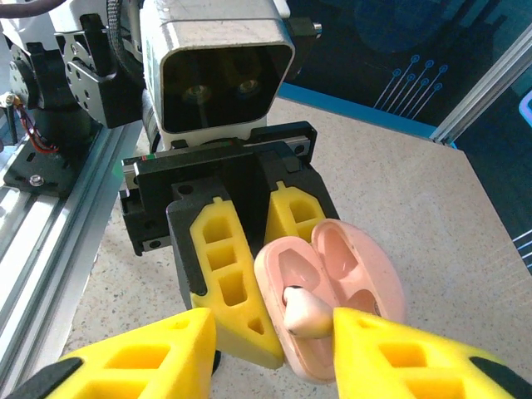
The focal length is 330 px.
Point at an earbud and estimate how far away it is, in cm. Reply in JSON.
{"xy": [307, 315], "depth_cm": 9.5}
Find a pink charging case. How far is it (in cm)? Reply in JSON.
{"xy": [342, 266], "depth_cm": 11.2}
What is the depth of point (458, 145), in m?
0.808
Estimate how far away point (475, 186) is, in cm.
70.5
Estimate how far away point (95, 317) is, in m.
0.324
